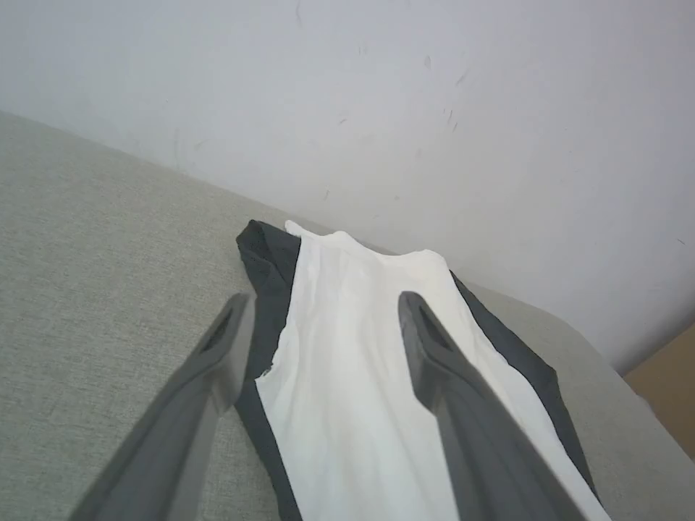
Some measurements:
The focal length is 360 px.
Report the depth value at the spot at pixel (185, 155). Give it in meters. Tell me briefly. 0.574 metres from the camera.
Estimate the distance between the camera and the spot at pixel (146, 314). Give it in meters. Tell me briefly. Maybe 0.244 metres.
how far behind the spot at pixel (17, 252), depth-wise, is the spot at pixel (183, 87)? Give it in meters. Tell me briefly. About 0.279 metres further away.
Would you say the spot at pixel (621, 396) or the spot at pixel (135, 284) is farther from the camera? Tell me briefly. The spot at pixel (621, 396) is further.
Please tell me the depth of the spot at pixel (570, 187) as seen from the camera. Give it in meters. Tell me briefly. Approximately 0.691 metres.
